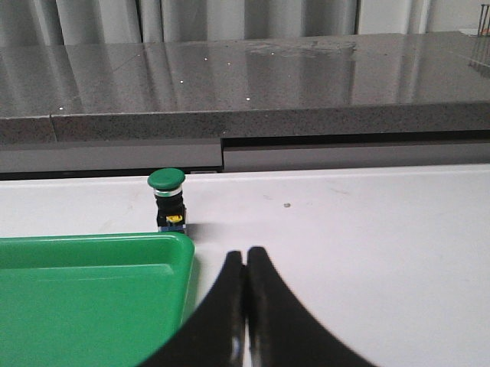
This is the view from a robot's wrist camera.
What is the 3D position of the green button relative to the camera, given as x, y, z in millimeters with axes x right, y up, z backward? [-78, -5, -389]
